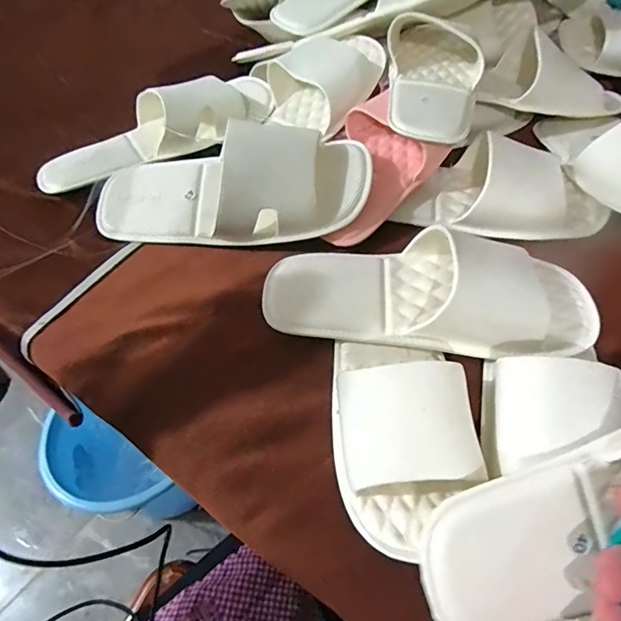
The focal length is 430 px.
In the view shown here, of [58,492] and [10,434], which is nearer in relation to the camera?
[58,492]

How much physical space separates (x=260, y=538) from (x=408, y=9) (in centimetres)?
51.5

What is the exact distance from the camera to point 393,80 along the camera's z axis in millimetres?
450

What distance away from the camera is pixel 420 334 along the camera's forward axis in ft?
1.081

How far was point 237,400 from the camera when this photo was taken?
338mm

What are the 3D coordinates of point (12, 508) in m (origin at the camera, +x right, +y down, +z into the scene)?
(-0.713, 0.474, 1.047)

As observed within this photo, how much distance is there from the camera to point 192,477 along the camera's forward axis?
31.4 cm

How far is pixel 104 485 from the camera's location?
90.8 cm

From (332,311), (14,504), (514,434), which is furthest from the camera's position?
(14,504)

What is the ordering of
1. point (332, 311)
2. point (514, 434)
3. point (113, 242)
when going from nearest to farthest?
point (514, 434) < point (332, 311) < point (113, 242)

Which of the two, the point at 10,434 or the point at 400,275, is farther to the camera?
the point at 10,434

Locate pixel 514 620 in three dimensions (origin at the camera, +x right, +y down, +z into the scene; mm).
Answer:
(114, 173, 238)

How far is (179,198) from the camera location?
0.441 metres

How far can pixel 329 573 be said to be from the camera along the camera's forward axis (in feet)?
0.886

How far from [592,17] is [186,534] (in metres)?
1.215

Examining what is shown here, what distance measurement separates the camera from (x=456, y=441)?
26.8 centimetres

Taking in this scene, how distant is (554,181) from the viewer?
0.413 meters

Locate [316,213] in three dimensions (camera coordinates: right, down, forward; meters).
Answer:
(0.006, -0.090, 0.403)

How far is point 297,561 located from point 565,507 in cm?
16.4

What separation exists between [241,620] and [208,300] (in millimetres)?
329

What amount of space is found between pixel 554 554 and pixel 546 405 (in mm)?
84

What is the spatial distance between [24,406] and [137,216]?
1.093 m

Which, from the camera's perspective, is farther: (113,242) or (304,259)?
(113,242)
